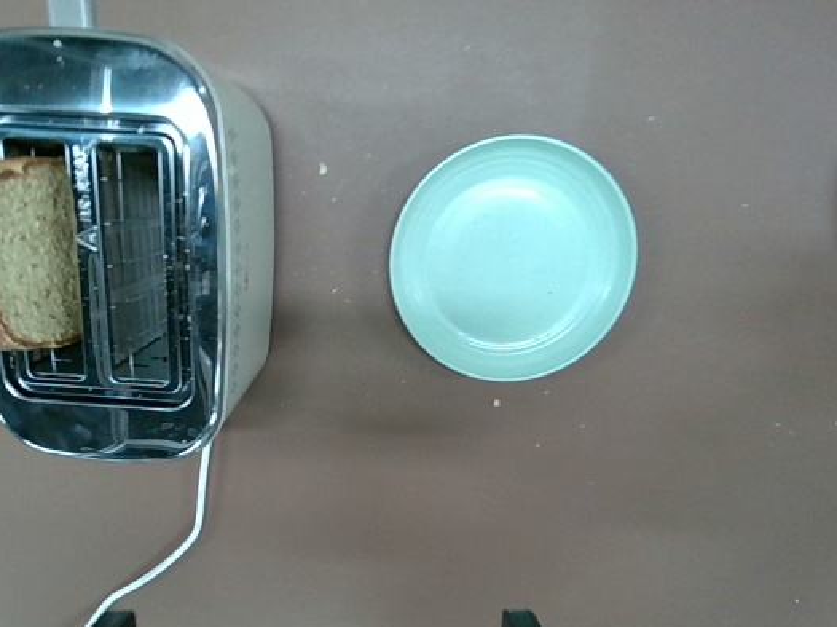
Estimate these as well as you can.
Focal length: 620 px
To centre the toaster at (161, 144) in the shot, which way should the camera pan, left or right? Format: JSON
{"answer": "left"}
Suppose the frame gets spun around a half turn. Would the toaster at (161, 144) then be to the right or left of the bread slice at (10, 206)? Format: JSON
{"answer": "left"}
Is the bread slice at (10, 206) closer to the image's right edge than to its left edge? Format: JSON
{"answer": "no"}
